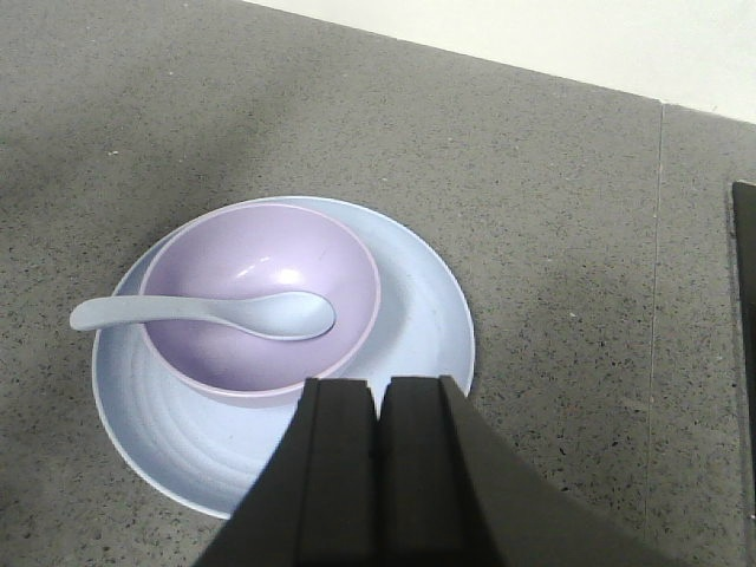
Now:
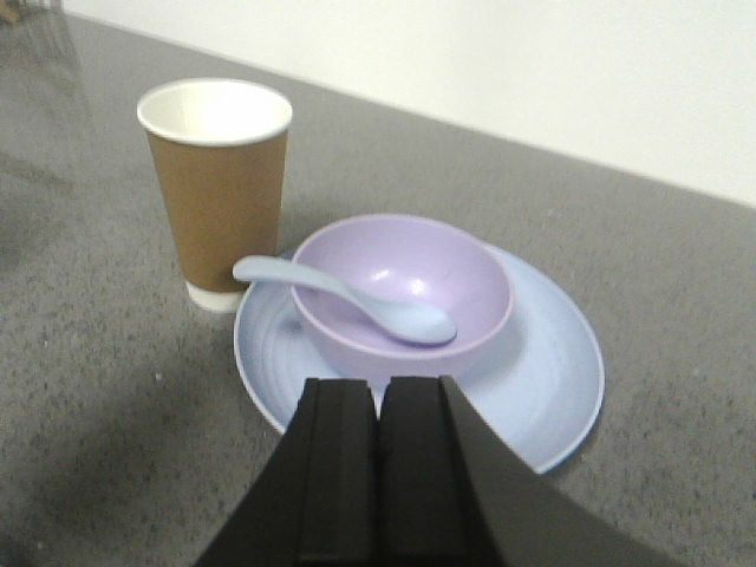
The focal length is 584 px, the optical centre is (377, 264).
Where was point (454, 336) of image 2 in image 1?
[334, 320]
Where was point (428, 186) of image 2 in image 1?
[302, 118]
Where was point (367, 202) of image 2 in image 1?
[236, 153]
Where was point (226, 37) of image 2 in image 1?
out of view
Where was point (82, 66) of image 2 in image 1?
out of view
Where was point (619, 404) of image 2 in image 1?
[498, 362]
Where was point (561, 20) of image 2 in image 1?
out of view
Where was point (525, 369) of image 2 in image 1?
[406, 343]
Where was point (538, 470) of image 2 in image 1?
hidden
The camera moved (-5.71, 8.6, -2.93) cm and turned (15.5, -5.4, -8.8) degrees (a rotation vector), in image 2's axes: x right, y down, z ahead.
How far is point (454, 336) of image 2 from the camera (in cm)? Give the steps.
Same point in image 1: (334, 320)
Lens distortion: small
Without the rotation = (334, 320) rotated by (-15.5, 5.4, 8.8) degrees = (367, 483)
Shift in y = 483 - 336 = 147 px
Pixels from centre = 483 - 264 = 219 px
Depth = (focal length * move down - pixels from centre * move ahead) / shift = (584 * 8.6 - 219 * (-2.93)) / 147 = (5022.4 - (-641.67)) / 147 = 5664.07 / 147 = 38.5 cm
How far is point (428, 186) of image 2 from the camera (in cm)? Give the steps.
Same point in image 1: (302, 118)
Lens distortion: small
Without the rotation = (302, 118) rotated by (-15.5, 5.4, 8.8) degrees = (369, 274)
Shift in y = 274 - 186 = 88 px
Pixels from centre = 274 - 264 = 10 px
Depth = (focal length * move down - pixels from centre * move ahead) / shift = (584 * 8.6 - 10 * (-2.93)) / 88 = (5022.4 - (-29.3)) / 88 = 5051.7 / 88 = 57.4 cm
